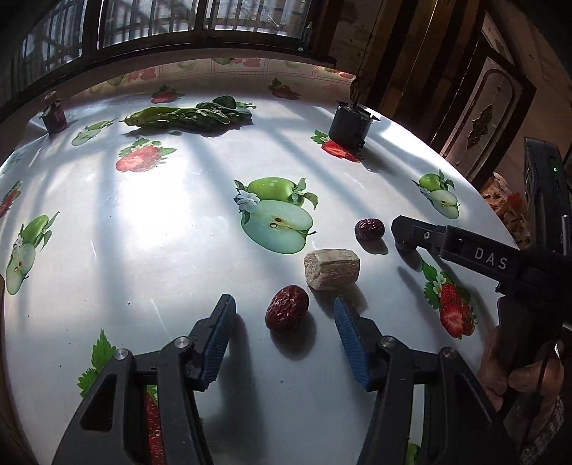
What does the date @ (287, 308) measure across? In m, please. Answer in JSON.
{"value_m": 0.021}
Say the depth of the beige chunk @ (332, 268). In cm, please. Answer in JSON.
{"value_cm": 13.1}
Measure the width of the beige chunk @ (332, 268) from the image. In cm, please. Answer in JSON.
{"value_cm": 3.7}
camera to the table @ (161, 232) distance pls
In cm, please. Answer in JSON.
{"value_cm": 14.6}
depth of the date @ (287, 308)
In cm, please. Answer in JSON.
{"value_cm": 11.7}
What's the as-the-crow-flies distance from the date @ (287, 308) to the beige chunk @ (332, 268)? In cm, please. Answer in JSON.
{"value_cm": 3.7}
